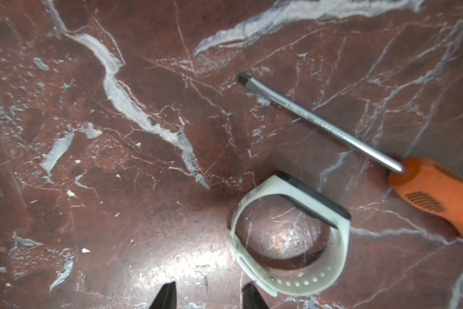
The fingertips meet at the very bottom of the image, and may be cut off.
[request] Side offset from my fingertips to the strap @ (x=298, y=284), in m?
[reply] Right: 0.061 meters.
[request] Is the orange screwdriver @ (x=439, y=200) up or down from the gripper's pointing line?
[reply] Up.
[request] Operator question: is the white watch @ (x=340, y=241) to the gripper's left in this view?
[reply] No.
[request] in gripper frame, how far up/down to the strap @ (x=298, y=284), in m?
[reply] Down: 0.032 meters.
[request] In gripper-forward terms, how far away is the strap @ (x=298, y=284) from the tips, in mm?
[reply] Roughly 30 millimeters.
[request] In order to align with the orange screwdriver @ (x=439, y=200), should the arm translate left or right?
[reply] Right.
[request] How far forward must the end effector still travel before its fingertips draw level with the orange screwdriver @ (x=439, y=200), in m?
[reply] Roughly 0.023 meters.
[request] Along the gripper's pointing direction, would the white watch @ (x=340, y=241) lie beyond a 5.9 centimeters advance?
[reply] No.
